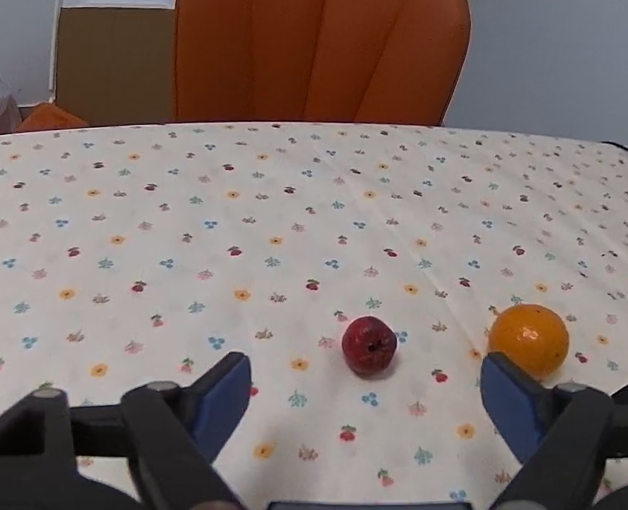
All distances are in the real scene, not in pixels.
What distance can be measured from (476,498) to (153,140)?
31.0 centimetres

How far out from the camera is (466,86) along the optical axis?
1.750m

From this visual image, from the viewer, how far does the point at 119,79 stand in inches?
59.79

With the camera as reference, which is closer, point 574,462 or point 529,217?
point 574,462

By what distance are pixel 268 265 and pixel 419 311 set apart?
0.084 meters

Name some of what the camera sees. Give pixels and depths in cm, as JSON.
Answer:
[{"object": "flowered tablecloth", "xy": [164, 260], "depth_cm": 27.2}, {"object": "small dark red fruit", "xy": [369, 346], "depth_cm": 22.7}, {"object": "orange chair", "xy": [322, 13], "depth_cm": 83.6}]

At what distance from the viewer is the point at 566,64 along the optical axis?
125.4cm

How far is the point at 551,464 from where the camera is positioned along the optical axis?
7.0 cm

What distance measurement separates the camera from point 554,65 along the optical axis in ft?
4.278

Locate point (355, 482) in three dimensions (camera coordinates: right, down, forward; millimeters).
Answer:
(15, 90, 192)

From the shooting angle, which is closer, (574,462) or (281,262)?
(574,462)

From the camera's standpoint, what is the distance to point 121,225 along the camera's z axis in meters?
0.287

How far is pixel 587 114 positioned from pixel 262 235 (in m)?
1.222

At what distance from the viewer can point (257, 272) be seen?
10.87 inches

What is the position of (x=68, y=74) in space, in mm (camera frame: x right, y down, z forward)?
(-795, -560, 1470)

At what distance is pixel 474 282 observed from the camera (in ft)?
0.974

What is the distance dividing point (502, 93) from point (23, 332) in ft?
5.337

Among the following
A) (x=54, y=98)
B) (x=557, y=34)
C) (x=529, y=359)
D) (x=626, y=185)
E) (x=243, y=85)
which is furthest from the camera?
(x=54, y=98)
